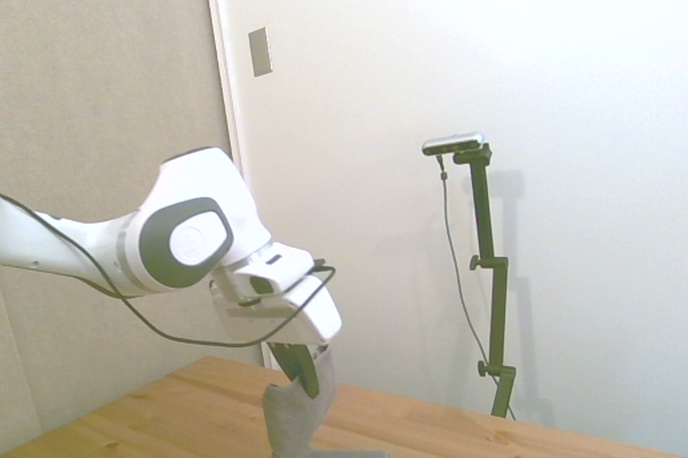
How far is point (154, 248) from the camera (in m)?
0.517
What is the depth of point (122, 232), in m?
0.546
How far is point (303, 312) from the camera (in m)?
0.588
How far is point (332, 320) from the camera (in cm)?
60.2
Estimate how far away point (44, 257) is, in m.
0.554
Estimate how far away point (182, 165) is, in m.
0.563
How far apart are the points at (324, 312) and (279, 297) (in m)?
0.054
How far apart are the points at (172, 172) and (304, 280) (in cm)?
18.4
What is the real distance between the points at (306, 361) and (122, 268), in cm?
26.3
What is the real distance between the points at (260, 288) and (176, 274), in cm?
10.5
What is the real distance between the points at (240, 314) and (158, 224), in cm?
20.9
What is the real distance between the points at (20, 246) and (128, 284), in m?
0.111
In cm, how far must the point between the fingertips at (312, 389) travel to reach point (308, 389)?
1.7
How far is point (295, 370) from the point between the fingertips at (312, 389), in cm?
4.2
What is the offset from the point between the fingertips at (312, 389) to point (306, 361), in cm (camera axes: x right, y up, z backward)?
-1.0, 4.1, 2.9
